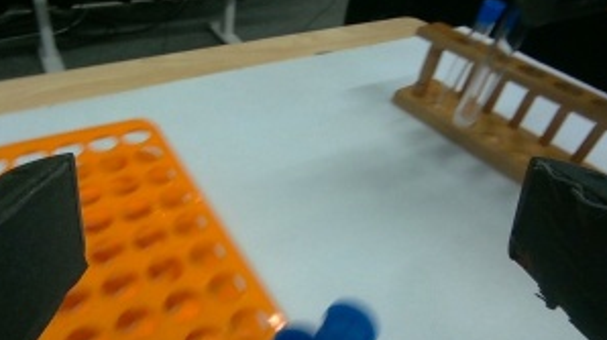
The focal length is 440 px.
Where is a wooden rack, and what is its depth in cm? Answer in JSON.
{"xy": [495, 139], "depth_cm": 41.1}
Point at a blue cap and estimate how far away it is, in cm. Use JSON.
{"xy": [345, 336], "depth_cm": 12.8}
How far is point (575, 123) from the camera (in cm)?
47.7
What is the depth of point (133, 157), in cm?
28.4
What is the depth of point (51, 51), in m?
1.647
